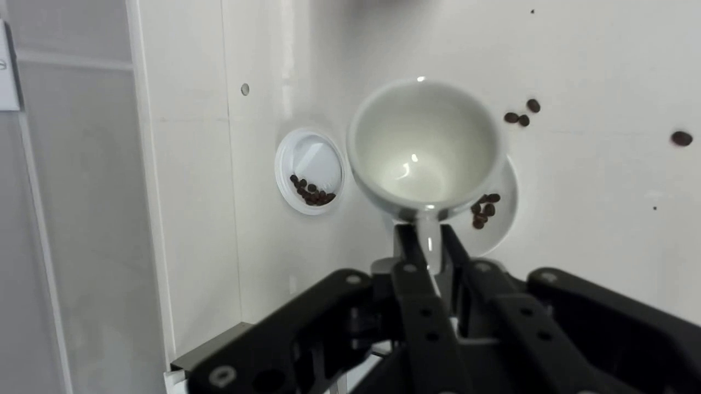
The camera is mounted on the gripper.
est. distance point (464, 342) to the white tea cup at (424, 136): 11.0 cm
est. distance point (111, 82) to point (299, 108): 18.6 cm
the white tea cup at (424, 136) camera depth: 18.5 cm
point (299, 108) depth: 43.6 cm
